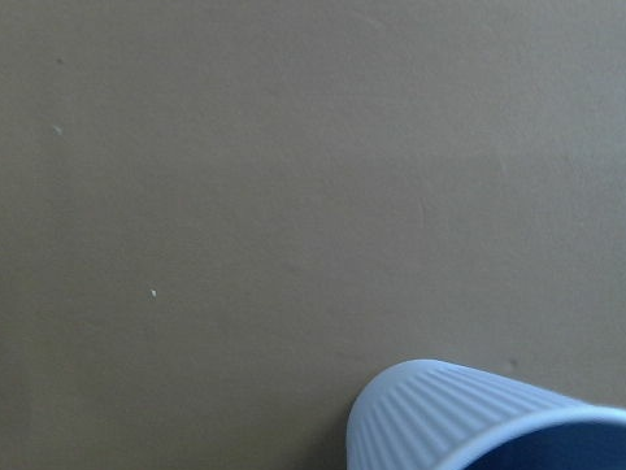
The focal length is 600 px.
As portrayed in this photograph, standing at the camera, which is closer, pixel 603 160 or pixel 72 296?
pixel 72 296

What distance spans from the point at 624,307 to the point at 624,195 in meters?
0.042

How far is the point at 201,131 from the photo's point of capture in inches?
8.28

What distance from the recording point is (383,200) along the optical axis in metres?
0.217

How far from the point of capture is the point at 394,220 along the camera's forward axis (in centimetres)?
21.7

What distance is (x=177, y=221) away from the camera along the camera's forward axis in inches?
8.23

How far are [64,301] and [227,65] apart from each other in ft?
0.321

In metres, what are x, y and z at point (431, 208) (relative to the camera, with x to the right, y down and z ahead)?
(0.043, -0.010, 0.219)

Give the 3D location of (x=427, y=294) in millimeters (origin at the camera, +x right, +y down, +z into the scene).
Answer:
(42, 22, 219)

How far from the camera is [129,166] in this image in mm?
208

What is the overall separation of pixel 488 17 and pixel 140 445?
196 millimetres

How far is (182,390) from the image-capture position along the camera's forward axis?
20.9 cm

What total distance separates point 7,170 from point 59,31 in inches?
1.94

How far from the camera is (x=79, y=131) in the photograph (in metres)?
0.206

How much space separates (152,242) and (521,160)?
0.446 feet

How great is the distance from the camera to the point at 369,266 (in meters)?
0.216

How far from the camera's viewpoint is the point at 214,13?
0.211 m

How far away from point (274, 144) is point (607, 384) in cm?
15.4

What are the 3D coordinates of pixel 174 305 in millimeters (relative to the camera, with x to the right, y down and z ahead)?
(-48, 24, 209)
